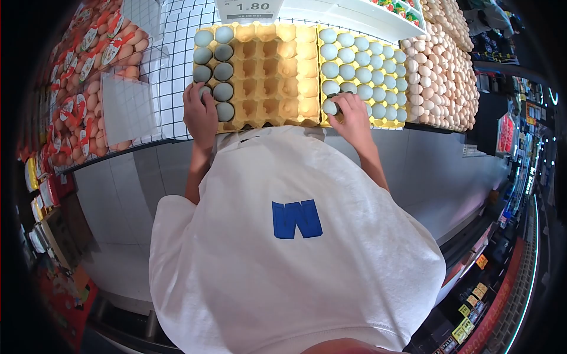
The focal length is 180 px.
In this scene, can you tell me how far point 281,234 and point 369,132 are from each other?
311 mm

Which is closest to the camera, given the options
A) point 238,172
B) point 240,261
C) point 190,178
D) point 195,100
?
point 240,261

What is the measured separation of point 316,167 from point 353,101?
198mm

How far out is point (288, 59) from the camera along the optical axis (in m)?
0.36

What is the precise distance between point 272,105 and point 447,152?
255.6 cm

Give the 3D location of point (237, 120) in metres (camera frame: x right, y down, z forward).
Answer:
(-0.119, -0.133, 0.370)

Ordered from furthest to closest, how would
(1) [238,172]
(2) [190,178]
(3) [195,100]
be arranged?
(2) [190,178] → (3) [195,100] → (1) [238,172]

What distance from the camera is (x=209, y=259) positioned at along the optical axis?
16.5 centimetres

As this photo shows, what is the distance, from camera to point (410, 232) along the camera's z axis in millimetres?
174

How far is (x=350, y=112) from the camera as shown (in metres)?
0.35

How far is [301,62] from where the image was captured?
0.39 m

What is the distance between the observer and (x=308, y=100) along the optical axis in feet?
1.38

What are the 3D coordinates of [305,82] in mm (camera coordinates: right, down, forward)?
(35, -251, 413)

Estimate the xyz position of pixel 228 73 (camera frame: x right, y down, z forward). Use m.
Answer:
(-0.139, -0.234, 0.324)

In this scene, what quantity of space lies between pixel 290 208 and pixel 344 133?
0.25 metres

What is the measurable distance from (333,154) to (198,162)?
0.27 meters

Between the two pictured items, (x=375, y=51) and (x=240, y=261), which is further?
(x=375, y=51)

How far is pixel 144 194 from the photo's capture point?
3.950ft

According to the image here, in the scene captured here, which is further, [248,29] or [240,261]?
[248,29]

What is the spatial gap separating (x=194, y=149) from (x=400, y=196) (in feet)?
7.32

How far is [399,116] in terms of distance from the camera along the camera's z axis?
453 millimetres

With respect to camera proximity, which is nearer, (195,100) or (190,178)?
(195,100)

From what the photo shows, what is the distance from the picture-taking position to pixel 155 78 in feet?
1.08
